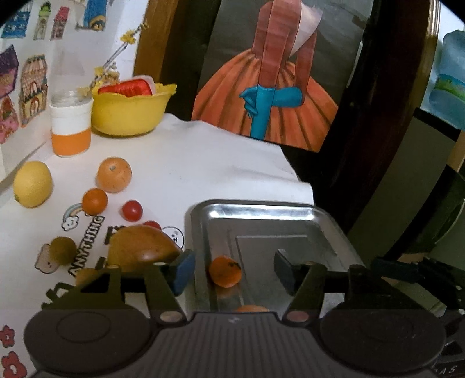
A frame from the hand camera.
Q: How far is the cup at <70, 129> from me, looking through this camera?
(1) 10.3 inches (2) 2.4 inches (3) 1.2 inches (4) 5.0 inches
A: 1
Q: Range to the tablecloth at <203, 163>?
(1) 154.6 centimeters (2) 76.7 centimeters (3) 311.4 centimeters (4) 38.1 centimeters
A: 4
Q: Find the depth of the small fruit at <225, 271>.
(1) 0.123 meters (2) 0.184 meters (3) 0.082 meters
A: 2
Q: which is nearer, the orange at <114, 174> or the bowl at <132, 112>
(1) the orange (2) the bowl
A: 1
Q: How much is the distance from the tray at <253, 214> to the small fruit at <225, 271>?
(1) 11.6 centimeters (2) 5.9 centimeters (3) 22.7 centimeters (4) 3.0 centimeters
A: 1
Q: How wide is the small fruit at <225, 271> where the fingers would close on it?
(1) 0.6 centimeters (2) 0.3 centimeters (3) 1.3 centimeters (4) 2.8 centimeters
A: 4
